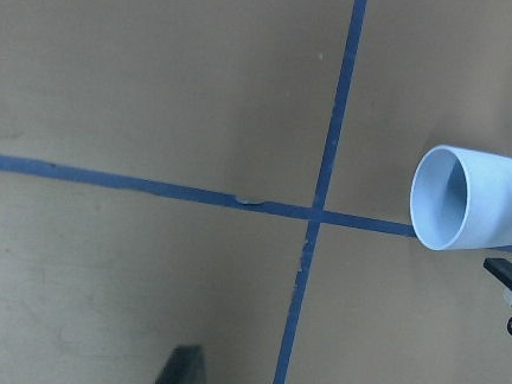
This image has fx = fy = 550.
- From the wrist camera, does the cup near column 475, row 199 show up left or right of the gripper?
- right
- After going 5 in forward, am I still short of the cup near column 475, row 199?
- yep
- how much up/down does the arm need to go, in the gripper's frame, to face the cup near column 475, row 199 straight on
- 0.2 in up
